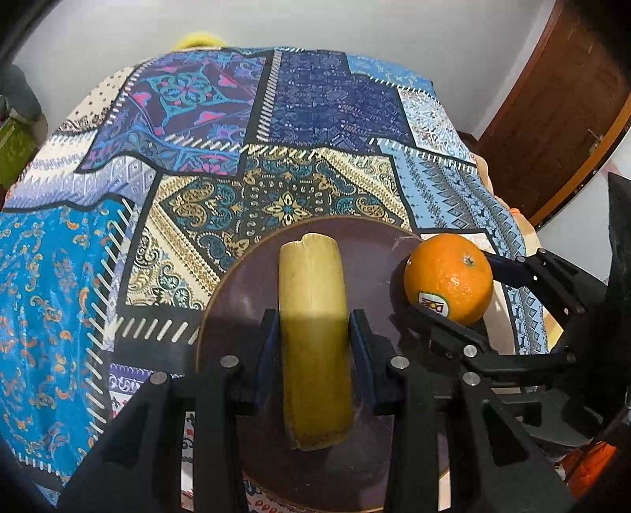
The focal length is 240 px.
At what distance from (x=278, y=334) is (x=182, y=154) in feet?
0.624

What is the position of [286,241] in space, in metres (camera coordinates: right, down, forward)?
(-0.018, -0.008, 0.151)

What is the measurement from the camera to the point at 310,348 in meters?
0.102

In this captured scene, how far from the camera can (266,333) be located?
0.093 meters

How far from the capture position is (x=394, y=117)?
0.296 metres

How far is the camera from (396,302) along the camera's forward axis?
15.5 centimetres

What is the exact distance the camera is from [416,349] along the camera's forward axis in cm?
14.3

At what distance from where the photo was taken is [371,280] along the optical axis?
0.157m

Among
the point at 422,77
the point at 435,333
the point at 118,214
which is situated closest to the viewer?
the point at 435,333

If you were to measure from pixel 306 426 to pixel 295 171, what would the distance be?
203 mm

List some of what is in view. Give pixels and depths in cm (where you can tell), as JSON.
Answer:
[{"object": "patterned blue patchwork cover", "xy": [245, 130], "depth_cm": 23.1}, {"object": "orange", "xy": [450, 278], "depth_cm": 12.1}, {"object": "dark brown plate", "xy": [245, 292], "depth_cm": 13.0}, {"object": "brown door", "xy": [560, 98]}]

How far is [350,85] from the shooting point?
0.972 feet

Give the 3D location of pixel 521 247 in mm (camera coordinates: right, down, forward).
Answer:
(259, -9, 225)

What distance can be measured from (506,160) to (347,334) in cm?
210.8

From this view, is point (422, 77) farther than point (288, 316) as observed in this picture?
Yes

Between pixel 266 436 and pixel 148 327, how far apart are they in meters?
0.093

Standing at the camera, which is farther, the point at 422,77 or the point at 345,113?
the point at 422,77

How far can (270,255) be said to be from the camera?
0.144m
